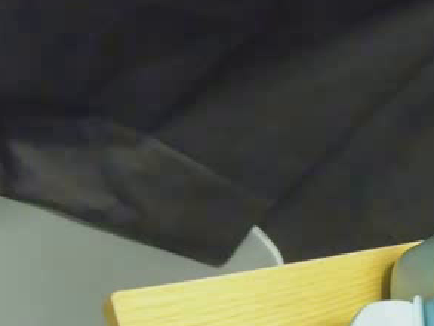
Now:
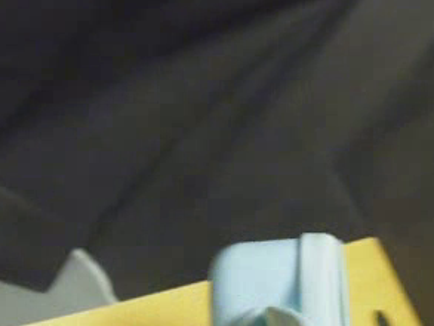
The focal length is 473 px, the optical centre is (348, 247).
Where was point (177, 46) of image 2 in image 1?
[388, 8]
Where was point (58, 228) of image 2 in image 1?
[240, 200]
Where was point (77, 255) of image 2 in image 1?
[255, 232]
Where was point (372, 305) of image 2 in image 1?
out of view
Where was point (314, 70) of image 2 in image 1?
out of view
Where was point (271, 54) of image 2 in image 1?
out of view
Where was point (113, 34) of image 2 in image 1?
out of view
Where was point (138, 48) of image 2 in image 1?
[350, 7]
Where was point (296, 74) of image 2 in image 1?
out of view
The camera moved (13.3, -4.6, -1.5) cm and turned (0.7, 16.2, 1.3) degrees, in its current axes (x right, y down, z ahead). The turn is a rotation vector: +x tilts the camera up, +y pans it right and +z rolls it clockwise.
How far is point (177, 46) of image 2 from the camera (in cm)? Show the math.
Match in image 1: (388, 8)
Lens distortion: too large to triangulate
Estimated depth: about 62.0 cm
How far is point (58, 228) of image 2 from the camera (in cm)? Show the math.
Match in image 1: (240, 200)
Lens distortion: too large to triangulate
Estimated depth: about 84.9 cm
